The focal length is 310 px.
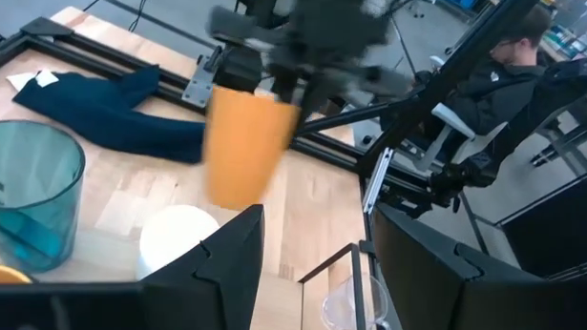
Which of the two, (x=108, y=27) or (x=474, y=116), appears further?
(x=474, y=116)

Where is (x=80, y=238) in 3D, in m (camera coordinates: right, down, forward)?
(-0.259, 0.090, 0.370)

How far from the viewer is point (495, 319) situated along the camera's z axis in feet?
0.167

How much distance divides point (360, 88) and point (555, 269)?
2604 mm

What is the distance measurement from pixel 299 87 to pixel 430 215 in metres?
2.298

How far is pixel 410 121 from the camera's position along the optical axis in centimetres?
64.7

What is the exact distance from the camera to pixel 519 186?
3314 mm

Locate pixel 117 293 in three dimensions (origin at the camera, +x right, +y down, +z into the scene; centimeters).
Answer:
(-2.0, 1.5, 3.5)

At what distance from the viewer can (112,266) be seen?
0.366 m

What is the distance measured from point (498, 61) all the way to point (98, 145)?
1836mm

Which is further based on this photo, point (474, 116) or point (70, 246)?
point (474, 116)

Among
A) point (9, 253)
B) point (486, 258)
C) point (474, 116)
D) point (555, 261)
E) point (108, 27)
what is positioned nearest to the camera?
point (486, 258)

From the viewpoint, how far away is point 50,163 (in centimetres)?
28.8

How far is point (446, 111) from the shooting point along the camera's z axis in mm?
1544

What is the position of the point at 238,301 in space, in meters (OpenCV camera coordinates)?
(-0.013, 0.032, 0.072)

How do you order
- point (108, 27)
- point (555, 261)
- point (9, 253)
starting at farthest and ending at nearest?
point (555, 261) > point (108, 27) > point (9, 253)

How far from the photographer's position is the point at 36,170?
290 millimetres

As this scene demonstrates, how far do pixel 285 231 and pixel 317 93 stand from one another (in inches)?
13.73

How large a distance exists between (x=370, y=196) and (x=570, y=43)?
14.053ft

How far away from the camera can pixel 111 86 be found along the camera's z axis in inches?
21.37

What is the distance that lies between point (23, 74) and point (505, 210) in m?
3.405

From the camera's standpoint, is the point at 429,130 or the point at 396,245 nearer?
the point at 396,245

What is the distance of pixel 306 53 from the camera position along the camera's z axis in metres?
0.254
